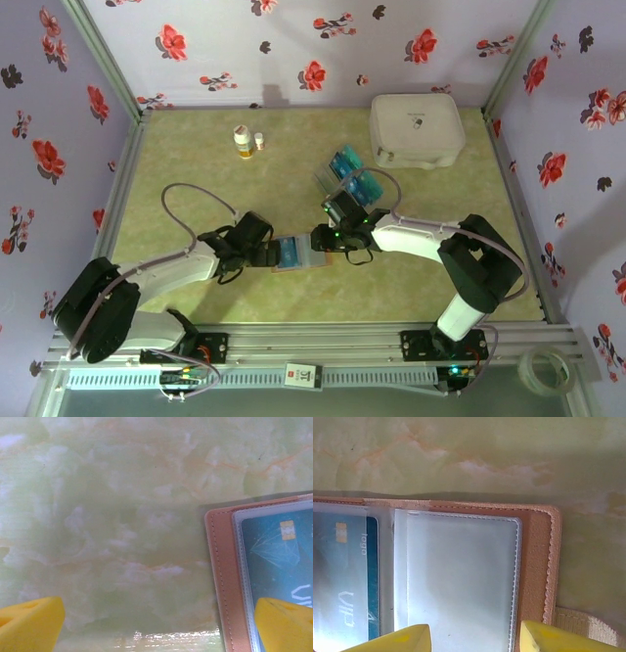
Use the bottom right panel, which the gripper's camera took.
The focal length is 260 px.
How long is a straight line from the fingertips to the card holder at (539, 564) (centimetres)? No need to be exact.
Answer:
4 cm
